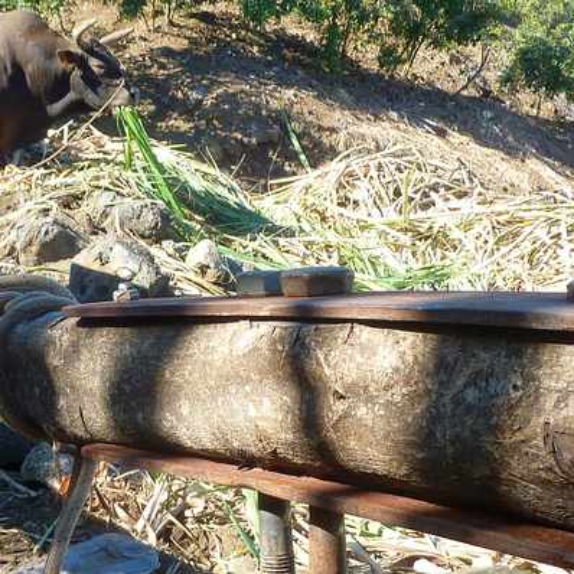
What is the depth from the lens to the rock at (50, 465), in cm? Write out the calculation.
Edge pixels: (25, 456), (70, 478)
Physical span across the line of sight ≈ 19.4 cm
Span in the image = √((70 - 25)² + (478 - 456)²) = 50 px
Focal length ≈ 1170 px
Depth = focal length × physical span / span in the image = 1170 × 19.4 / 50 = 454.0 cm
